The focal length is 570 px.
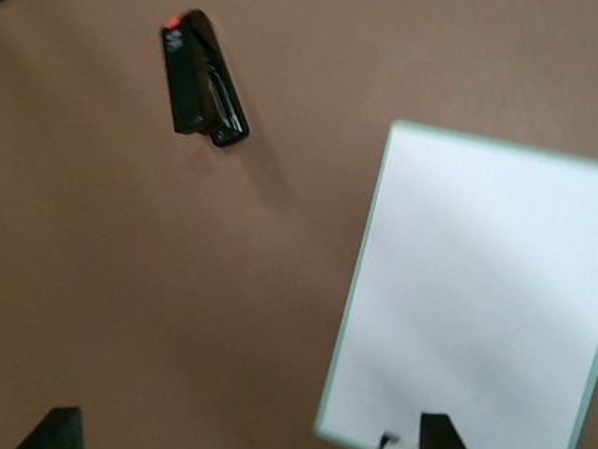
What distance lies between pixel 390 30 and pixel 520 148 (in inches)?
6.23

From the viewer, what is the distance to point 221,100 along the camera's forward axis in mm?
561

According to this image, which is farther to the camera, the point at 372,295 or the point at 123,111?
the point at 123,111

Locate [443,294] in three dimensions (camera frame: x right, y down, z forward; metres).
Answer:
(0.129, 0.062, 0.516)

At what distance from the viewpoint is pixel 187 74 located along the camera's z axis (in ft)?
1.671

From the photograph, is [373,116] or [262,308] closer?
[373,116]

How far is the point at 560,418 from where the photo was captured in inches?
19.24

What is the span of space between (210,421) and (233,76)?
357mm

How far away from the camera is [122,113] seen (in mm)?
617

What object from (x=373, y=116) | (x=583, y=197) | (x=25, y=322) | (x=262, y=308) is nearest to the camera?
(x=583, y=197)

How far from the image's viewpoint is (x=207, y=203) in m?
0.589

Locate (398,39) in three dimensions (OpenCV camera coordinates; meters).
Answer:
(0.091, -0.169, 0.520)

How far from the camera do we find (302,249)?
559 millimetres

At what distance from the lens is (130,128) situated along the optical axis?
24.20 inches

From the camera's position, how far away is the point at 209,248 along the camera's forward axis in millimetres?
591

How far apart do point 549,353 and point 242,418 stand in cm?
30.3

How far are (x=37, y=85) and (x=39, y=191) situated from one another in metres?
0.123

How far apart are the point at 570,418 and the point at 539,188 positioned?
0.644 feet

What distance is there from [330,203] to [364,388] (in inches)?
7.00

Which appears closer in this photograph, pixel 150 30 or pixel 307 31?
pixel 307 31

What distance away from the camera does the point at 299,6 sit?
21.61 inches

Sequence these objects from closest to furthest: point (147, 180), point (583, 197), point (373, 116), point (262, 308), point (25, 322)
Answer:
1. point (583, 197)
2. point (373, 116)
3. point (262, 308)
4. point (147, 180)
5. point (25, 322)

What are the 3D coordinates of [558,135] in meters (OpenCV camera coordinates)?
(0.219, -0.075, 0.482)
